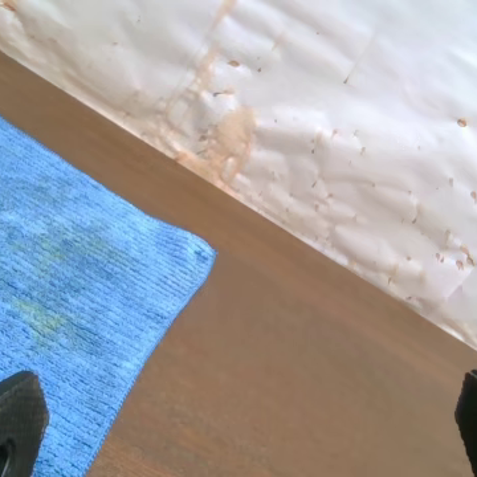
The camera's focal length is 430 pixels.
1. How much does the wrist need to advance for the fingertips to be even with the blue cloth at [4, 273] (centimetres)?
18.5 centimetres in the pointing direction.
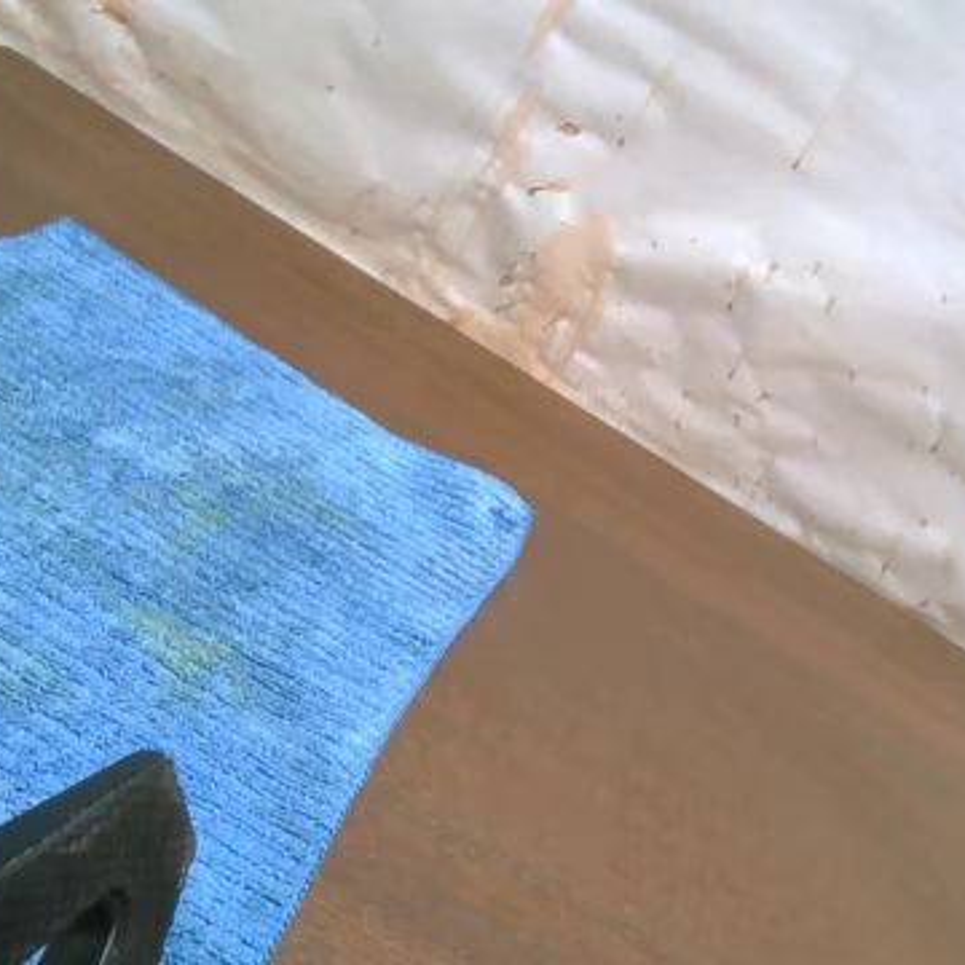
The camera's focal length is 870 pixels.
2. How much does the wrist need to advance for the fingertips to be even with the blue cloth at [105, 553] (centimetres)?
18.5 centimetres in the pointing direction.
